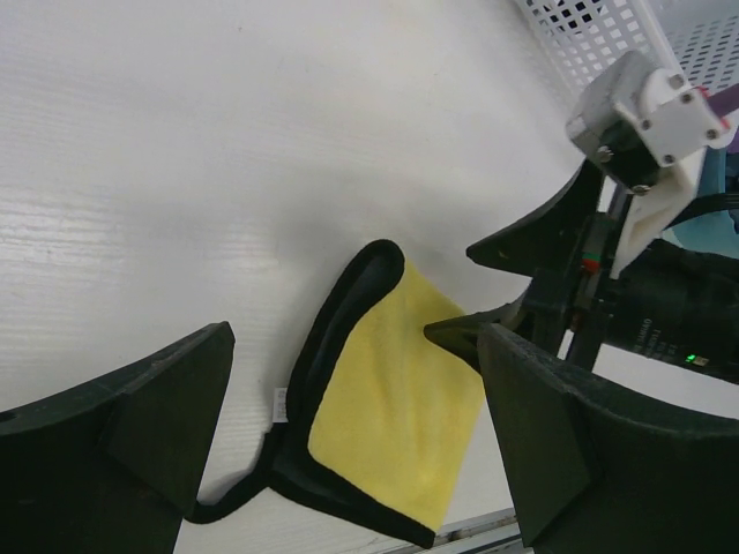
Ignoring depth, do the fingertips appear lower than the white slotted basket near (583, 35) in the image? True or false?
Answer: True
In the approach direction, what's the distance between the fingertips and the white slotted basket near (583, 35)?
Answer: About 30.0 cm
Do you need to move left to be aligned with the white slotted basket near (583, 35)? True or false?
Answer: False
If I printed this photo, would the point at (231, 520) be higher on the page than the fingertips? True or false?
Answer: False
